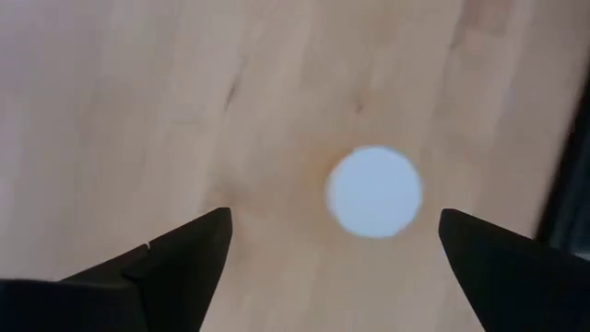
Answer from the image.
Operator: Determine the axial distance between the fingertips and the standing bottle. Report lengths in centimeters.
Robot: 3.9 centimeters
Operator: How far should the hand move laterally to line up with the standing bottle? Report lengths in centimeters.
Robot: right by 2.8 centimeters
